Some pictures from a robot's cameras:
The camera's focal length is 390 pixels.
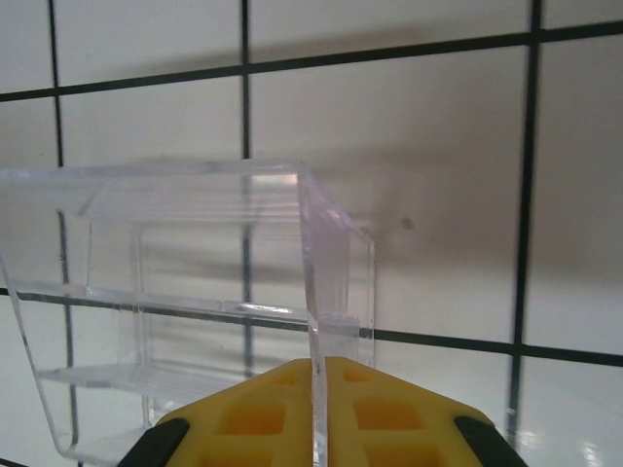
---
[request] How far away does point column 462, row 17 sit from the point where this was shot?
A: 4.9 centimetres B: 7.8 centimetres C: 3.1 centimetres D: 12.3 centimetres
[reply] D
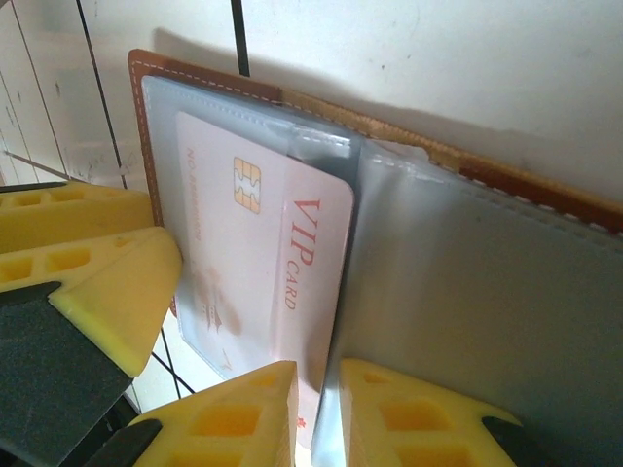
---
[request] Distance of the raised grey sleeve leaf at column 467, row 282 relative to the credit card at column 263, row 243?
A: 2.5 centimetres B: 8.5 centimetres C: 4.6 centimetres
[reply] C
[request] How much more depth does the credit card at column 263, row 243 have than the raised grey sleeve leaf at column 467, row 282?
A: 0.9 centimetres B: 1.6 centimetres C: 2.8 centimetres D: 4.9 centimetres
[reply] C
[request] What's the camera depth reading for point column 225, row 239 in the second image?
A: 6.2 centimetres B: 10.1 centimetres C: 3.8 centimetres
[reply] B
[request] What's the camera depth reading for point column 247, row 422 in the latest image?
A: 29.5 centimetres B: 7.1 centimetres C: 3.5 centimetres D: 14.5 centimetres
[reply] B
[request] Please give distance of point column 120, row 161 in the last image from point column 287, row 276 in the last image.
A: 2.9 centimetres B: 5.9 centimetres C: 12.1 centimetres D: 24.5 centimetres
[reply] C
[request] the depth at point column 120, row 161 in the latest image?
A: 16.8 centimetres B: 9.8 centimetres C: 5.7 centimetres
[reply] A
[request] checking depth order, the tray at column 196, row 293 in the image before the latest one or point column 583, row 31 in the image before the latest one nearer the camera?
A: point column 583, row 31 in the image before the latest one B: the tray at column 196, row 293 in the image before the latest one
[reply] A
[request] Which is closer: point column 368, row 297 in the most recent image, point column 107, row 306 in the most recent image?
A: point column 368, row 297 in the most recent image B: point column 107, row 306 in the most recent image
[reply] A
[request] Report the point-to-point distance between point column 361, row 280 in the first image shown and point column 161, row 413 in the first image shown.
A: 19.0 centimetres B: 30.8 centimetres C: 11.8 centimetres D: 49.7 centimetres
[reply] C
